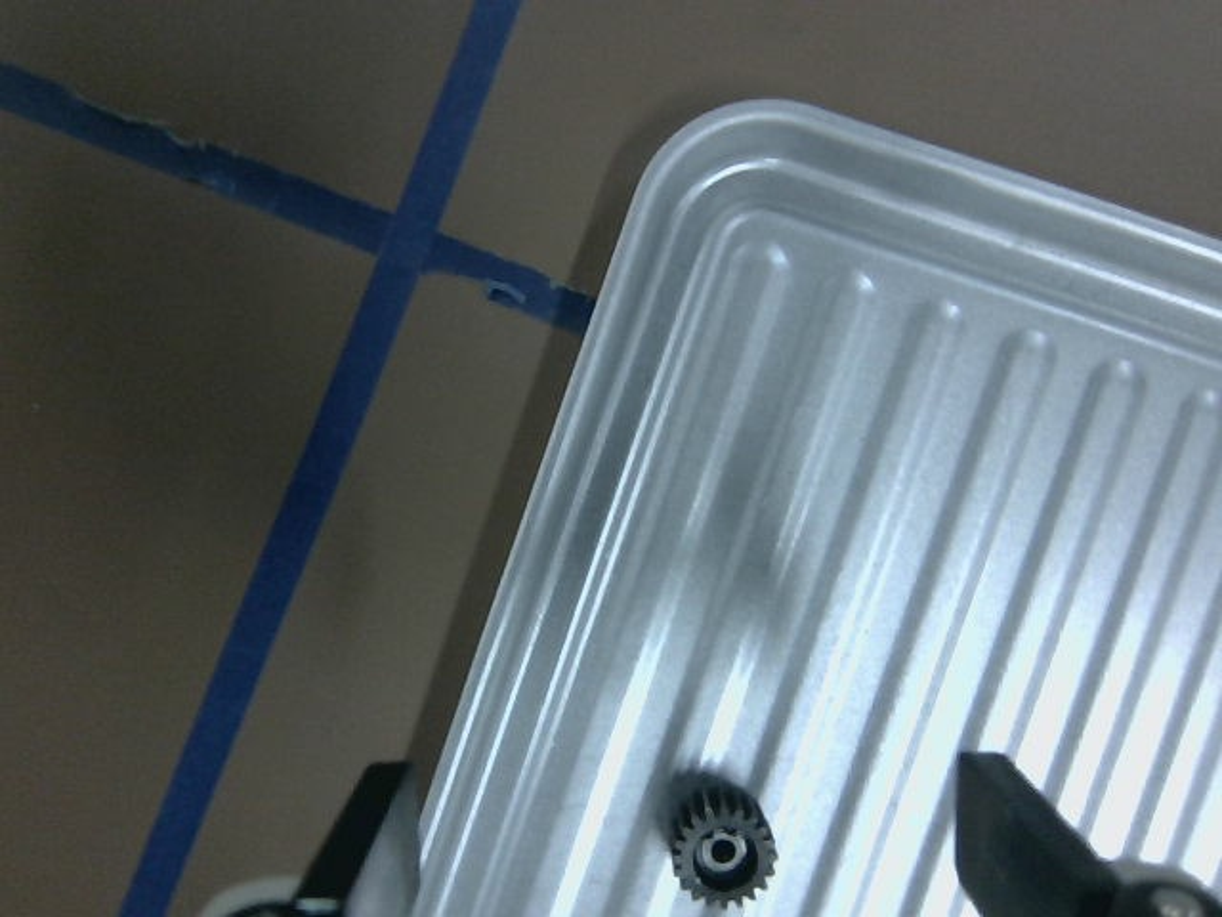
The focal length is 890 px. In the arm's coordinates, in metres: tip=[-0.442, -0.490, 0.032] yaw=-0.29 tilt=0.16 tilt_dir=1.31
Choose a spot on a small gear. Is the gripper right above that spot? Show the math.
Small gear: pixel (722, 849)
Going straight down, the gripper lands at: (672, 736)
Offset right in the picture: about 0.010 m
Offset up in the picture: about -0.022 m
Picture right, in the arm's axes = (cos(yaw), sin(yaw)) = (cos(-0.29), sin(-0.29)) = (0.958, -0.286)
Picture up, in the arm's axes = (-sin(yaw), cos(yaw)) = (0.286, 0.958)
Move = offset right * picture right + offset up * picture up = 0.010 * (0.958, -0.286) + (-0.022) * (0.286, 0.958) = (0.003, -0.024) m
Goal = tip + move = (-0.442, -0.490) + (0.003, -0.024) = (-0.439, -0.514) m
Distance to move = sqrt(0.003^2 + (-0.024)^2) = 0.024 m
Lined up (within 0.02 m)? 0.024 >= 0.02, so no
